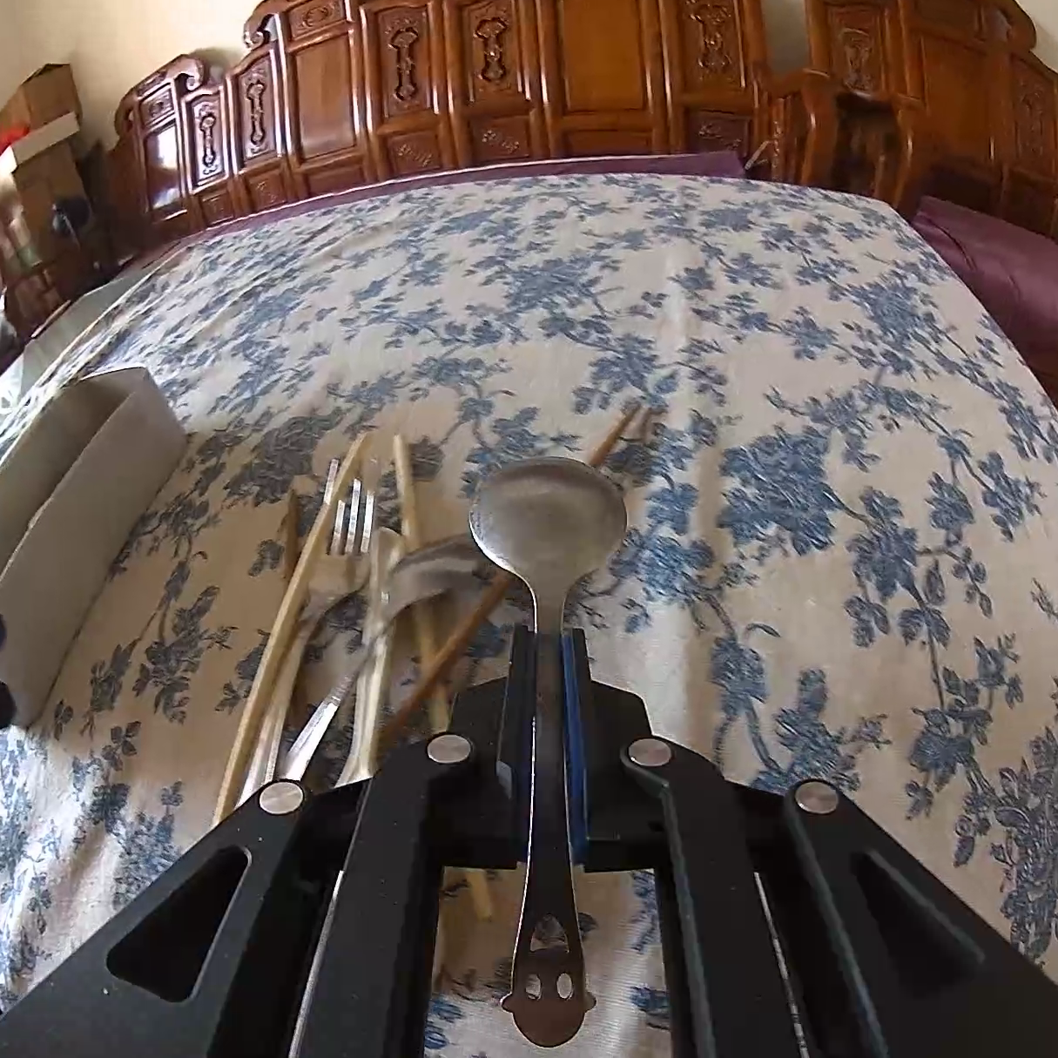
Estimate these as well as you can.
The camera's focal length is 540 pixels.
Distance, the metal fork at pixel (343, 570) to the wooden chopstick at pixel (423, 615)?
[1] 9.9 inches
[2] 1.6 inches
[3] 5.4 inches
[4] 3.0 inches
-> 2
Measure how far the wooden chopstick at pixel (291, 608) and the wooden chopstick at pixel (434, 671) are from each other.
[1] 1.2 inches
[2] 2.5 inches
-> 2
